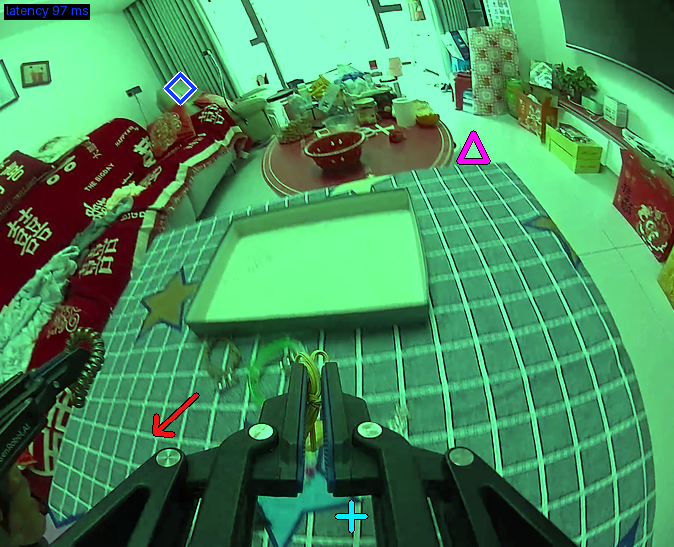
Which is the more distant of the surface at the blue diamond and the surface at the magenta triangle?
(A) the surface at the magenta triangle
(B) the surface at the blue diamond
(B)
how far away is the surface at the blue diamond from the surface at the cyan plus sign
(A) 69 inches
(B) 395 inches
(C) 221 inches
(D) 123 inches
(D)
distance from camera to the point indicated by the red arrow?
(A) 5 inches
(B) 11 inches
(B)
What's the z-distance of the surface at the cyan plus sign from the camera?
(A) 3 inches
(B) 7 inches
(B)
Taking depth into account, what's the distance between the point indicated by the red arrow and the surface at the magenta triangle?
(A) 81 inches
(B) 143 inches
(A)
